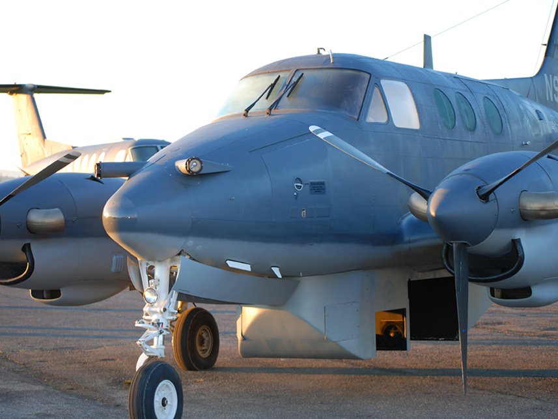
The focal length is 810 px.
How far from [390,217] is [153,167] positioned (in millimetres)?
2548

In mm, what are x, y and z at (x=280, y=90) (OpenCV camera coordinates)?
(20, -1212, 8219)

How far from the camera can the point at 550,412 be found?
7.58 metres

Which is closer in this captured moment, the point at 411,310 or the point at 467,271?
the point at 467,271

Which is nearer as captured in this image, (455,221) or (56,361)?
(455,221)

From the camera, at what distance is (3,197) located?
26.6 ft

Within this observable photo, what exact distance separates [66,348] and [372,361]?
14.6 ft

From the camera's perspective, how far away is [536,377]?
9.49 meters

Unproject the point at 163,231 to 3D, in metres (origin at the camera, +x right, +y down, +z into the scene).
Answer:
(-0.89, 0.17, 6.26)

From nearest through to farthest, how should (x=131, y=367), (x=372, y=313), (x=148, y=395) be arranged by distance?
(x=148, y=395) < (x=372, y=313) < (x=131, y=367)

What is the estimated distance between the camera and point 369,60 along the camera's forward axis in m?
8.56

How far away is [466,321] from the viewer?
6.79 m

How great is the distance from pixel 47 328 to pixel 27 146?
14429 mm

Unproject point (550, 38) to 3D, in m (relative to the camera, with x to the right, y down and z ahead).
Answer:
(4.42, -2.77, 13.19)

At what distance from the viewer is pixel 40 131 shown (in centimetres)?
2661

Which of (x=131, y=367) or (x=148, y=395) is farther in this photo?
(x=131, y=367)

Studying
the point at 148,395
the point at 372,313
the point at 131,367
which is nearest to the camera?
the point at 148,395

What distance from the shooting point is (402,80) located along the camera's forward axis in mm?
8694

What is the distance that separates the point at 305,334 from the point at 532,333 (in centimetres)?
671

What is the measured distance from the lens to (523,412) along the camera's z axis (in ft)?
25.0

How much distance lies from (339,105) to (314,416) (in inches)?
118

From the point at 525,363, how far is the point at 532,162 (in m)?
4.43

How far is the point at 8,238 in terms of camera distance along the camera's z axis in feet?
26.6
